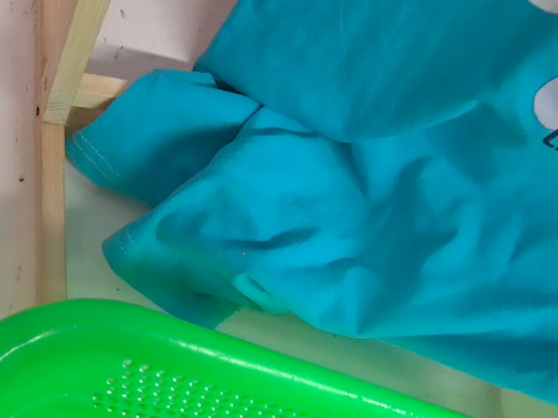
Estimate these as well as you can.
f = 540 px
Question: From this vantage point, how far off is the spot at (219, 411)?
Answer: 24.4 centimeters

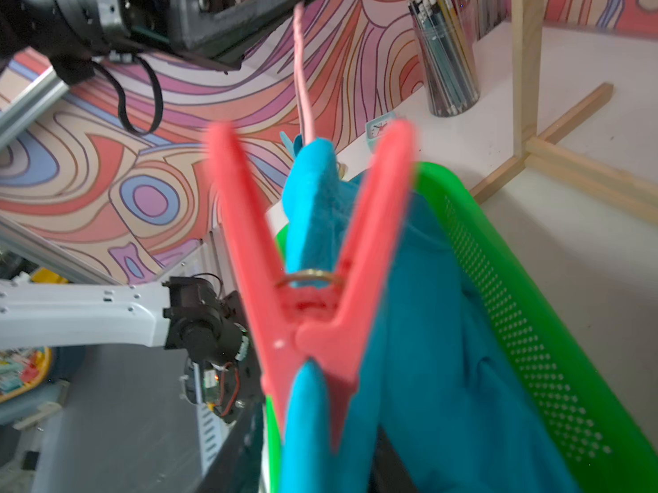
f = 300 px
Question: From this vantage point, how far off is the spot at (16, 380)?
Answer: 54.1 centimeters

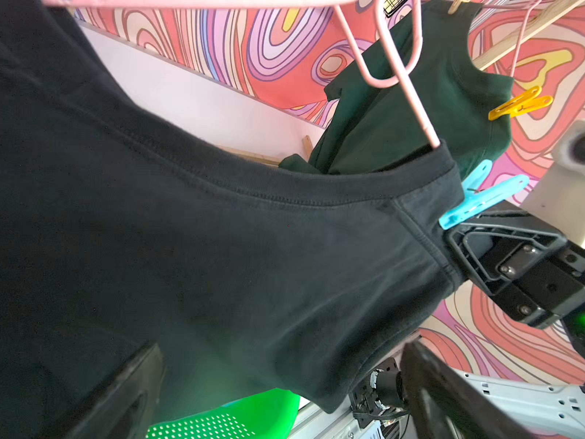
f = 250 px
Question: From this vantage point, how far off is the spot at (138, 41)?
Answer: 51.9 centimeters

